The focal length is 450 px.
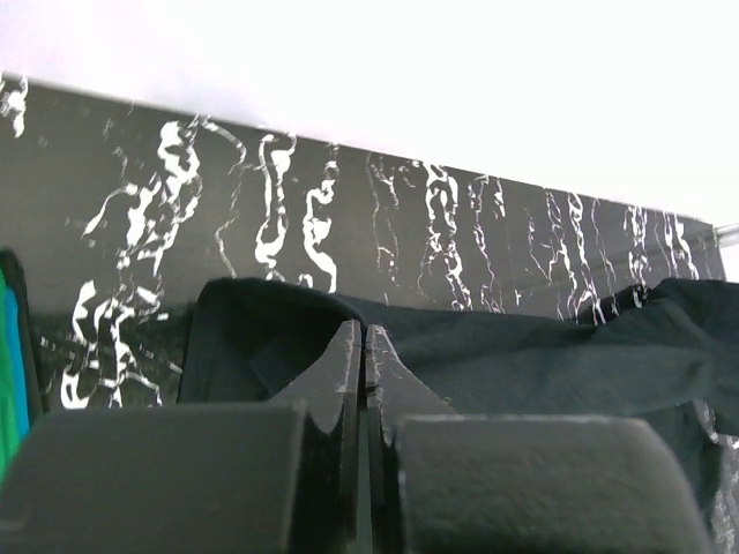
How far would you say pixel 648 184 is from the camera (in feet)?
1.793

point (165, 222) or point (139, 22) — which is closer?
point (139, 22)

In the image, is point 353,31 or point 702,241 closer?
point 353,31

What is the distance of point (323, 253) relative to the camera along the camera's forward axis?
0.355 meters

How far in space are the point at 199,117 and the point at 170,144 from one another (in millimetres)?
32

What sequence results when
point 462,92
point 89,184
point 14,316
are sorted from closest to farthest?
point 14,316 → point 89,184 → point 462,92

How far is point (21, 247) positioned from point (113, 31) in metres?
0.132

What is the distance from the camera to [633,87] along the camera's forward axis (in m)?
0.337

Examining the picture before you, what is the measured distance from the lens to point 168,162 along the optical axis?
1.011 ft

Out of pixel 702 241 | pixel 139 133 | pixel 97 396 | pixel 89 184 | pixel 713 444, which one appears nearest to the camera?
pixel 97 396

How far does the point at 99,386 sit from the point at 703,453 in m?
0.690

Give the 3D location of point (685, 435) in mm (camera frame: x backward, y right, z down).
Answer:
(-557, 393, 193)

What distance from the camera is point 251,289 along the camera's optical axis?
11.86 inches

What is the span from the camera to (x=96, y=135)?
28.8cm

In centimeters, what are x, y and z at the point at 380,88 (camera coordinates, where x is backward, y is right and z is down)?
(-31.5, 0.6, -13.6)

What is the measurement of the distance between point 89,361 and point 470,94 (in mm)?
309

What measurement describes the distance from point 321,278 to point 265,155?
0.105 m

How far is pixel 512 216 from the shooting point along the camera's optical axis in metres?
0.481

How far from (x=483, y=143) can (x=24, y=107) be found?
341 millimetres

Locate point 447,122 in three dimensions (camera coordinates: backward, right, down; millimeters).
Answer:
(-368, 62, -130)

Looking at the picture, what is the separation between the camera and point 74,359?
25.6cm

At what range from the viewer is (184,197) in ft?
1.012

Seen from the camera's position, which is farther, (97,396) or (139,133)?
(139,133)
